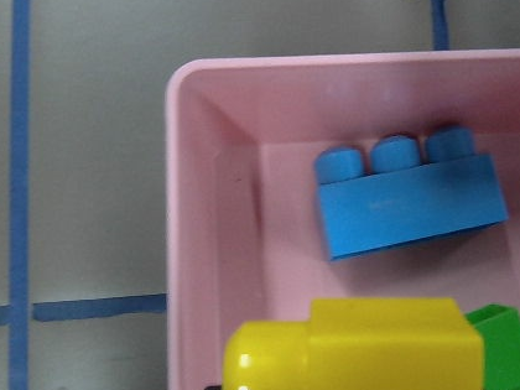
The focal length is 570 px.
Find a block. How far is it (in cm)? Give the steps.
Pixel: (412, 199)
Edge pixels: (320, 207), (494, 169)
Size in pixels = sqrt((494 - 320)^2 + (207 - 169)^2) = 178 px
Real size: about 9.5 cm
Depth = focal length * real size / size in pixels = 570 * 9.5 / 178 = 30.4 cm
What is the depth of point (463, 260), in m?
0.33
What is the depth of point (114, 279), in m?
0.32
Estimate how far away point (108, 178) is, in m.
0.33
